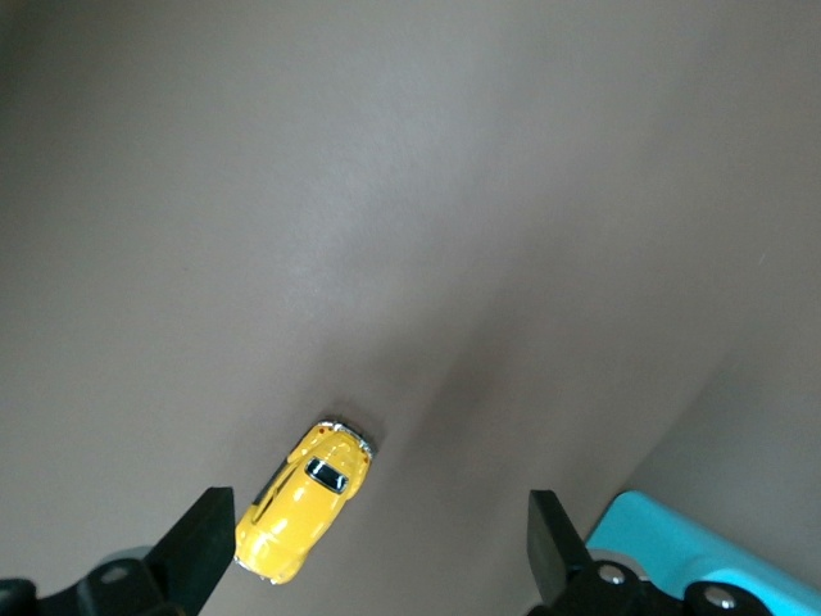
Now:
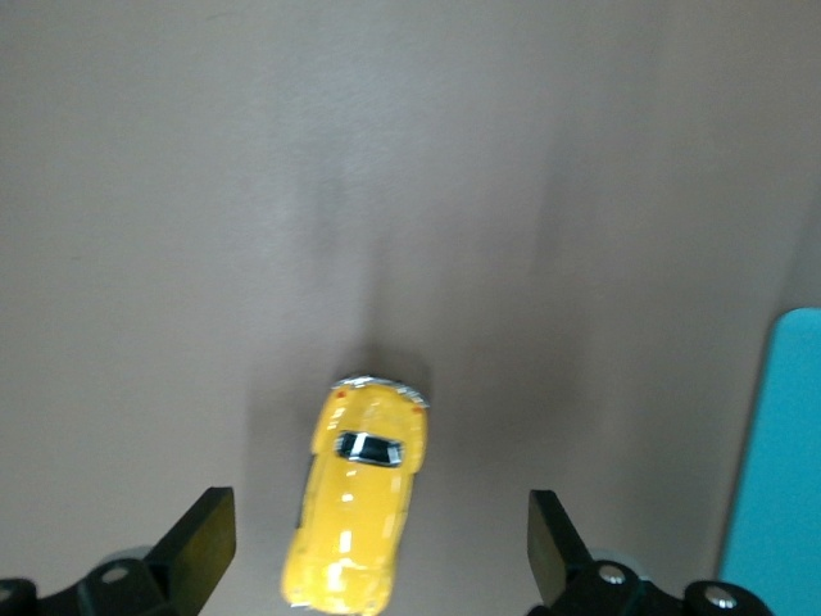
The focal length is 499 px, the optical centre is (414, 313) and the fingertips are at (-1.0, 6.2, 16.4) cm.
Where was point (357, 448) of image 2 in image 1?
[316, 470]
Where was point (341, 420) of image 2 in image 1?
[315, 448]
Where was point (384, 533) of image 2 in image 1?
[312, 533]
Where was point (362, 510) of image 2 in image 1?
[302, 510]
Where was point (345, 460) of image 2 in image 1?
[307, 475]
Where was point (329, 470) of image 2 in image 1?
[294, 477]
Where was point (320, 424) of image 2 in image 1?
[300, 445]
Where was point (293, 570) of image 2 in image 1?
[238, 532]
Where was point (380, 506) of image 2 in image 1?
[316, 514]
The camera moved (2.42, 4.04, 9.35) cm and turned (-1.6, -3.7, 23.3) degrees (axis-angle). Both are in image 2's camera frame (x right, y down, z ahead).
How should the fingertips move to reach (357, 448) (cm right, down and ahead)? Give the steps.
In image 1: (316, 470)
Lens distortion: small
Without the rotation = (316, 470) rotated by (1.6, 3.7, -23.3) degrees = (415, 473)
Shift in x = 415 - 357 = 58 px
Pixels from centre = 415 - 414 = 1 px
Depth = (focal length * move right - pixels from centre * move ahead) / shift = (499 * 2.42 - 1 * 9.35) / 58 = (1207.58 - 9.35) / 58 = 1198.23 / 58 = 20.7 cm
Right of the camera = (x - centre x) * depth / focal length = (357 - 414) * 20.7 / 499 = -2.4 cm
Down from the camera = (y - centre y) * depth / focal length = (448 - 313) * 20.7 / 499 = 5.6 cm
From the fingertips = (right, down, depth) - fingertips = (-2.4, 5.6, 20.7) - (-1.0, 6.2, 16.4) = (-1.4, -0.6, 4.3) cm
Between the fingers? no
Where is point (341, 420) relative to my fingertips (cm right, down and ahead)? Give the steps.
In image 1: (315, 448)
Lens distortion: small
Without the rotation = (315, 448) rotated by (1.6, 3.7, -23.3) degrees = (405, 454)
Shift in x = 405 - 341 = 64 px
Pixels from centre = 405 - 414 = -9 px
Depth = (focal length * move right - pixels from centre * move ahead) / shift = (499 * 2.42 - (-9) * 9.35) / 64 = (1207.58 - (-84.15)) / 64 = 1291.73 / 64 = 20.2 cm
Right of the camera = (x - centre x) * depth / focal length = (341 - 414) * 20.2 / 499 = -3.0 cm
Down from the camera = (y - centre y) * depth / focal length = (420 - 313) * 20.2 / 499 = 4.3 cm
From the fingertips = (right, down, depth) - fingertips = (-3.0, 4.3, 20.2) - (-1.0, 6.2, 16.4) = (-2.0, -1.9, 3.8) cm
Between the fingers? no
